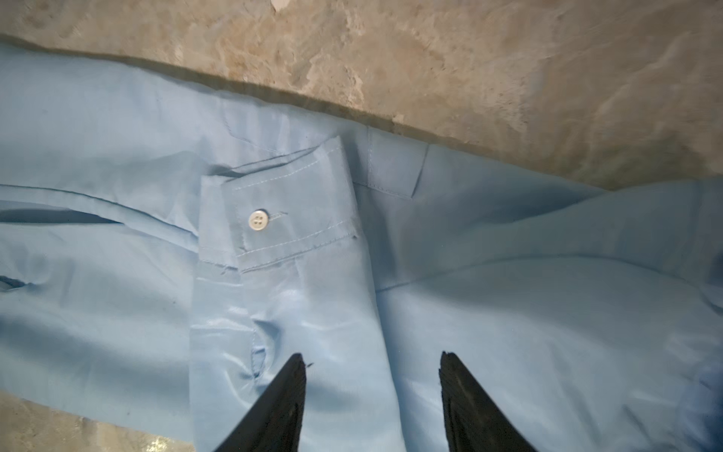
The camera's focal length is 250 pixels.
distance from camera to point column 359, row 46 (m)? 0.176 m
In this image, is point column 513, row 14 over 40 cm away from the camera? no
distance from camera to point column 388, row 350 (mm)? 155 mm
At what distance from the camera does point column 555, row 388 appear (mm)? 142 mm
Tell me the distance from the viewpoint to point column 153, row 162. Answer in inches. 7.1 in
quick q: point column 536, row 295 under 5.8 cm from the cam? no
